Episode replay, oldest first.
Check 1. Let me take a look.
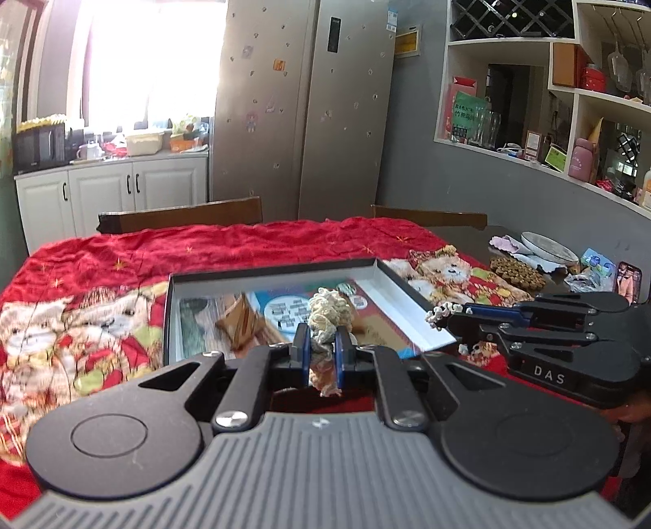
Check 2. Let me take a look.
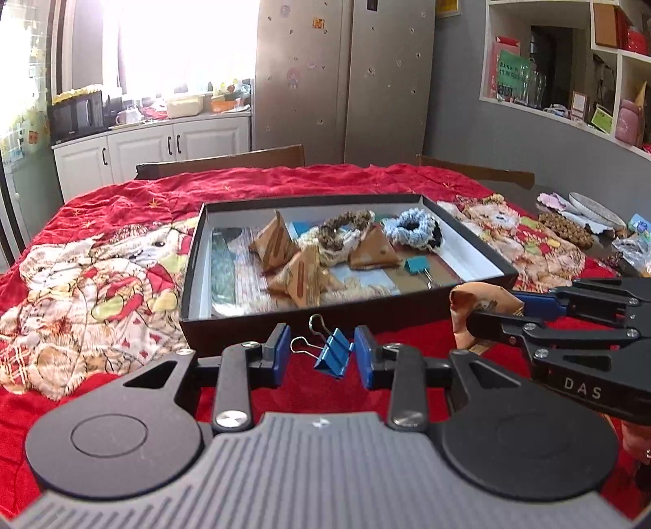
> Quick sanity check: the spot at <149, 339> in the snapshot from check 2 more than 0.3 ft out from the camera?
Yes.
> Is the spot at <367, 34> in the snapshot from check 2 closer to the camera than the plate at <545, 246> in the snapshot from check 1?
No.
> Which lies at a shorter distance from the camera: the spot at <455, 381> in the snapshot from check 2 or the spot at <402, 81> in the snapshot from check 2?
spot at <455, 381> in the snapshot from check 2
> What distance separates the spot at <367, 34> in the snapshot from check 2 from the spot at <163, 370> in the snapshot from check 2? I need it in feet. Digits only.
5.1
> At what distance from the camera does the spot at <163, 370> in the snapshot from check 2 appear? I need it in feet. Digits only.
0.3
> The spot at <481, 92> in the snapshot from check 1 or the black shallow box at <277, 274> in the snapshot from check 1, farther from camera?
spot at <481, 92> in the snapshot from check 1
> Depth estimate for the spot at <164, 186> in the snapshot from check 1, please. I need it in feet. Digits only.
5.1
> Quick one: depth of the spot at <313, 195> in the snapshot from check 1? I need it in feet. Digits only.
5.1
